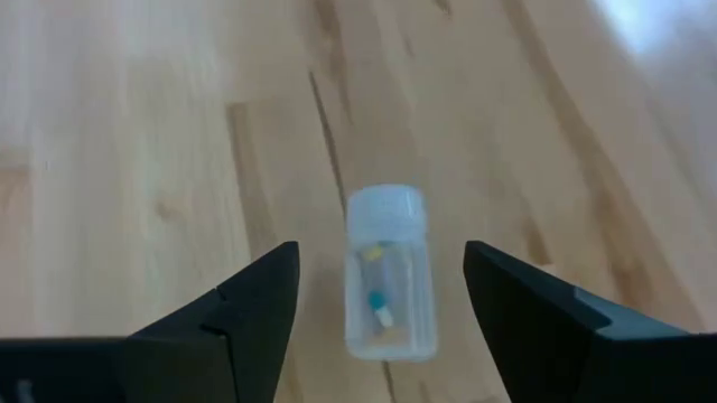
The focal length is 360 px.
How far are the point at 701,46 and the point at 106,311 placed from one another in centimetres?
34.0

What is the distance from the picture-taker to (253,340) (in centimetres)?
6.9

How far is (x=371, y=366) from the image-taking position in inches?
5.77

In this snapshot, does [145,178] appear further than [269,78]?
No

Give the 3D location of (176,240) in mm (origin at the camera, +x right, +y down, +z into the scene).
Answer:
(-77, 18, 155)

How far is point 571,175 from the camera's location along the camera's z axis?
18.0 cm

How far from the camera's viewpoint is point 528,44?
202mm

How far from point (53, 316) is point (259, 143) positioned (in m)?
0.11

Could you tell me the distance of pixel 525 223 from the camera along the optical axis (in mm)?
170

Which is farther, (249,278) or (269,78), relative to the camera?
(269,78)

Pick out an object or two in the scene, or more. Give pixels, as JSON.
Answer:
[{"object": "clear bottle", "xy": [388, 274]}]

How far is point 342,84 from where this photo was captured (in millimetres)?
184

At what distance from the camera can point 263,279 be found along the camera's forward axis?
3.08 inches

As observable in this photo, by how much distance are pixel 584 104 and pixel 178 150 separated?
20.8 centimetres

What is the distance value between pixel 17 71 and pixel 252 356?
19.8 cm

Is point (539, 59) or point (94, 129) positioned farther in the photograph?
point (539, 59)

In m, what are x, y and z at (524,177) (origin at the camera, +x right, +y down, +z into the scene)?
(0.083, -0.010, 0.177)

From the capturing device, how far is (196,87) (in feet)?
0.58
